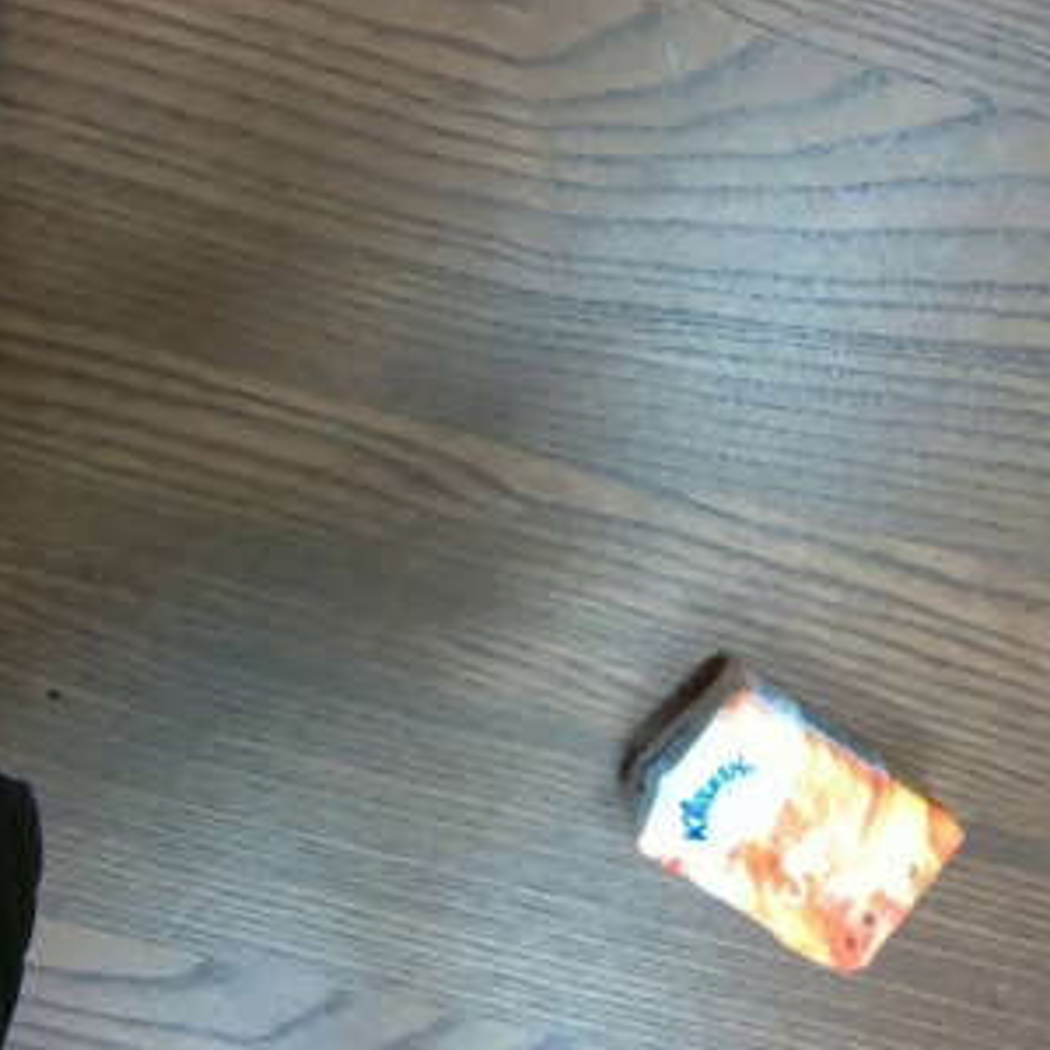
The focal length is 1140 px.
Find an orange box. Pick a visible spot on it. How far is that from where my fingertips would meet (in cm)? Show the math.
Where the fingertips would meet: at (544, 826), depth ≈ 9.5 cm
Orange box: at (778, 817), depth ≈ 29.4 cm
Ahead = object depth - fingertip depth = 29.4 - 9.5 = 19.9 cm
Right of the fingertips ≈ 5.8 cm
Down from the fingertips ≈ 6.8 cm
Distance = sqrt(ahead^2 + right^2 + down^2) = sqrt(19.9^2 + 5.8^2 + 6.8^2) = 21.8 cm
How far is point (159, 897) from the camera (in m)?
0.315
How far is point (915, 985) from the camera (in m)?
0.330
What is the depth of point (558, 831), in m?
0.319
